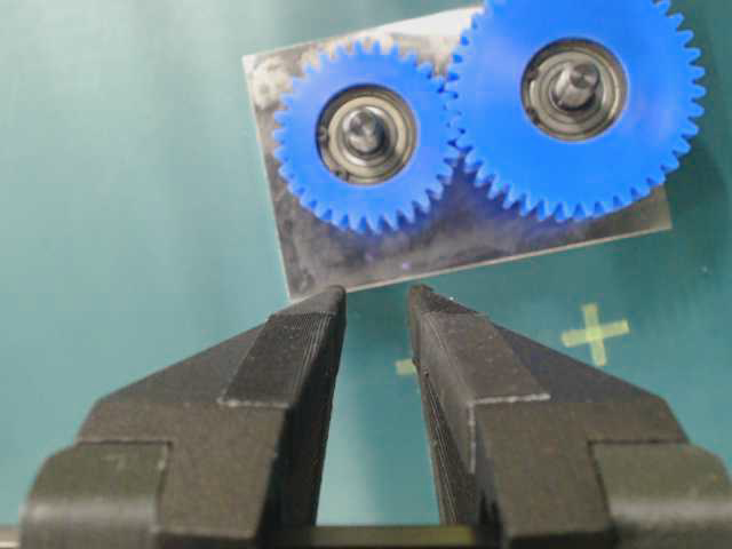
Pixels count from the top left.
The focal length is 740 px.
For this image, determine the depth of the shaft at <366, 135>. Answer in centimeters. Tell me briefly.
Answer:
About 23.6 cm.
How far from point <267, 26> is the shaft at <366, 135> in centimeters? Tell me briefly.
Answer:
Roughly 10.3 cm.
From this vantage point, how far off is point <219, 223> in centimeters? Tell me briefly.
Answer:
About 31.2 cm from the camera.
